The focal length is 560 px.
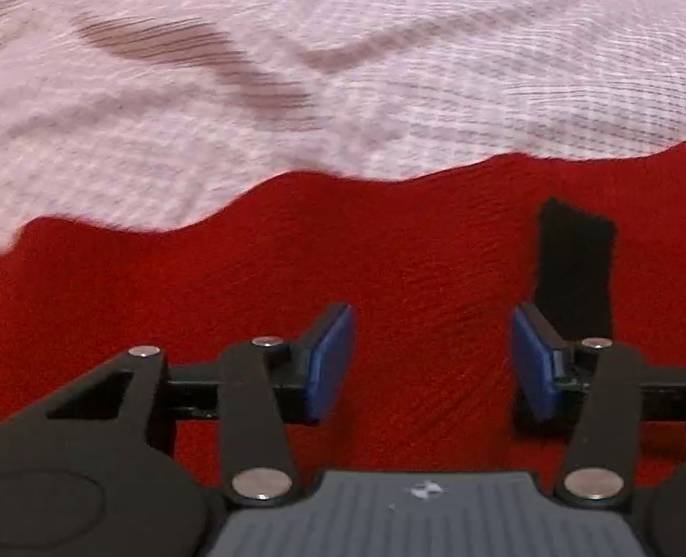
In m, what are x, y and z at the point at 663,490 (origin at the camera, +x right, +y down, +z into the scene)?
(0.037, 0.027, 0.057)

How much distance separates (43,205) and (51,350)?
0.11 meters

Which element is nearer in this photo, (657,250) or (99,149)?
(657,250)

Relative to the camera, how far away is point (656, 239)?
242 millimetres

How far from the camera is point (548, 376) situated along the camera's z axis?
10.9 cm

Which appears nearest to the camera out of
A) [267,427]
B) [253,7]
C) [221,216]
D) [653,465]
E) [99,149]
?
[267,427]

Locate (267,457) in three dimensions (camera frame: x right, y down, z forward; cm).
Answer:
(-1.1, 2.4, 7.3)

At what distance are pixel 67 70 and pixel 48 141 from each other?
0.238 ft

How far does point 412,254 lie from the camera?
24.1 cm

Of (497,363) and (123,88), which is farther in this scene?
(123,88)

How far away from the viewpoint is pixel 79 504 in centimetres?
6.0

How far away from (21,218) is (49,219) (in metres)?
0.06

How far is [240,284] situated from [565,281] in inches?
5.34

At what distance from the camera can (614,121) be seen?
298 mm

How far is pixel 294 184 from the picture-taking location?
0.798 ft

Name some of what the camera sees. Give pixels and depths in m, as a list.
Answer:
- pink checked bedspread (430, 0): 0.387 m
- red knitted garment (430, 256): 0.240 m

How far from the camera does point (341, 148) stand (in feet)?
0.94

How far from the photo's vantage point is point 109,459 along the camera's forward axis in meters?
0.07
